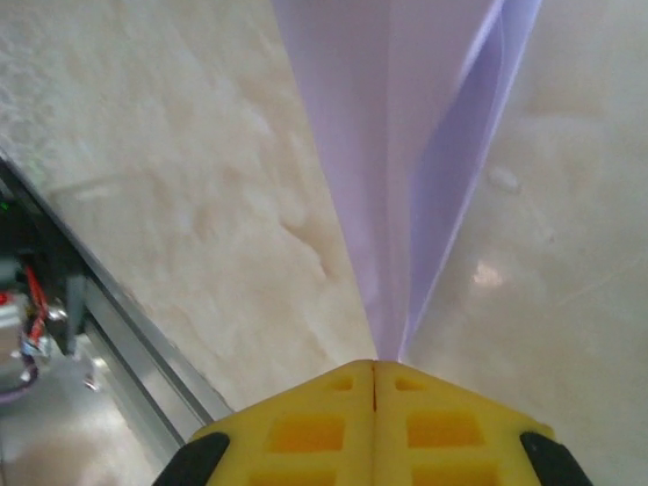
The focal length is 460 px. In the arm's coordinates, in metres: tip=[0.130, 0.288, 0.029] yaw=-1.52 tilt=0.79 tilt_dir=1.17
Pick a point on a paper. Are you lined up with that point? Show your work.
Paper: pixel (407, 22)
Going straight down, the gripper lands at: (432, 350)
Offset right in the picture: about -0.007 m
Offset up in the picture: about 0.076 m
Picture right, in the arm's axes = (cos(yaw), sin(yaw)) = (cos(-1.52), sin(-1.52)) = (0.051, -0.999)
Picture up, in the arm's axes = (-sin(yaw), cos(yaw)) = (0.999, 0.051)
Move = offset right * picture right + offset up * picture up = -0.007 * (0.051, -0.999) + 0.076 * (0.999, 0.051) = (0.076, 0.011) m
Goal = tip + move = (0.130, 0.288) + (0.076, 0.011) = (0.206, 0.299) m
Distance to move = sqrt(0.076^2 + 0.011^2) = 0.077 m
Lined up (within 0.02 m)? 0.077 >= 0.02, so no
